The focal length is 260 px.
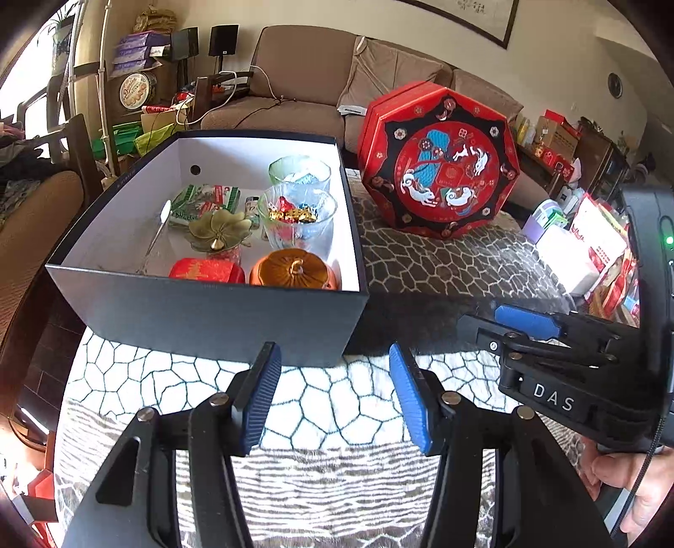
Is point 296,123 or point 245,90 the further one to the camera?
point 245,90

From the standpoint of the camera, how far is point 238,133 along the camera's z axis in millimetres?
354

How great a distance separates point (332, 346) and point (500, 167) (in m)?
0.371

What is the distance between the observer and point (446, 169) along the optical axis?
1.117ft

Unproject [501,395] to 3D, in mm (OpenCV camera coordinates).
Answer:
(203, 139, 252)

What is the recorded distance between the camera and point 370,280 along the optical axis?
0.342m

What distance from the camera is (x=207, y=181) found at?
40.9cm

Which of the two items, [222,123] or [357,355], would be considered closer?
[357,355]

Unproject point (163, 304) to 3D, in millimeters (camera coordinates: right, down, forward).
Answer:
(-124, 16, 157)

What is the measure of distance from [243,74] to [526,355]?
1.552 m

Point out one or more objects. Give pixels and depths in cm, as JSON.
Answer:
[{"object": "patterned tablecloth", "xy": [320, 404], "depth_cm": 22.0}]

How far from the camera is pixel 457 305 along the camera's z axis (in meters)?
0.341

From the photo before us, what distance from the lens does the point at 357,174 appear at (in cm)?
56.8

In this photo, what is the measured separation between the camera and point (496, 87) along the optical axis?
116.8 centimetres

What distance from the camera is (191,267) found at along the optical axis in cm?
21.6

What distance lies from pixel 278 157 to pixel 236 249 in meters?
0.205

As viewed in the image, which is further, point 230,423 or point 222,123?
point 222,123

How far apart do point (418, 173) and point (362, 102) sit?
1.119m
